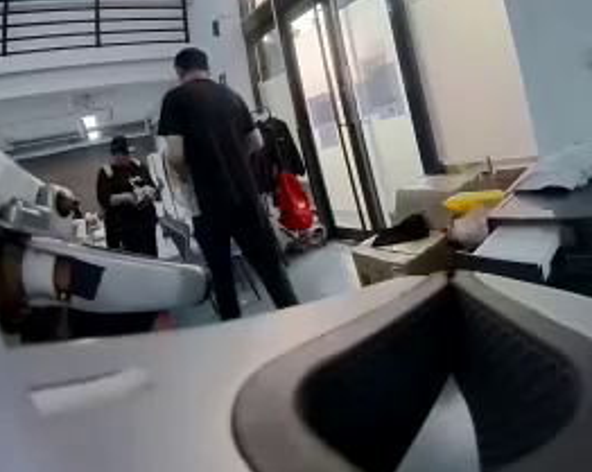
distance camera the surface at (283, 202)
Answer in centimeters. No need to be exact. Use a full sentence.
The surface at (283, 202) is at a depth of 339 cm.
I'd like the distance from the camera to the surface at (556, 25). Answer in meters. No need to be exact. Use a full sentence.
The surface at (556, 25) sits 0.95 m from the camera.
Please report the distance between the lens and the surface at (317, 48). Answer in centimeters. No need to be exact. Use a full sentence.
The surface at (317, 48) lies at roughly 292 cm from the camera.
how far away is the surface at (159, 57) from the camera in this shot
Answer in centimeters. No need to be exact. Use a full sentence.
In camera coordinates, the surface at (159, 57) has a depth of 448 cm.
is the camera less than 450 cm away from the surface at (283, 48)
yes
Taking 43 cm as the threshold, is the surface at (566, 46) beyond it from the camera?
yes
